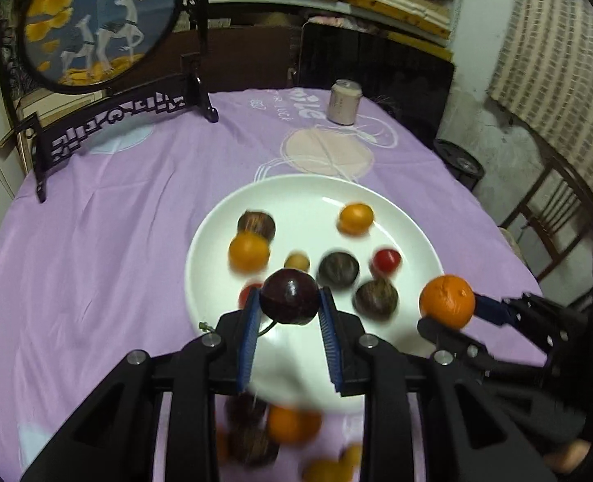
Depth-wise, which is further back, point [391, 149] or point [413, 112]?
point [413, 112]
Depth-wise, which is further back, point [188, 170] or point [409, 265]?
point [188, 170]
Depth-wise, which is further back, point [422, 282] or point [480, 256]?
point [480, 256]
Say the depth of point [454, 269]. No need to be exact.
28 cm
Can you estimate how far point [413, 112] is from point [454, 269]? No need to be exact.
128 cm
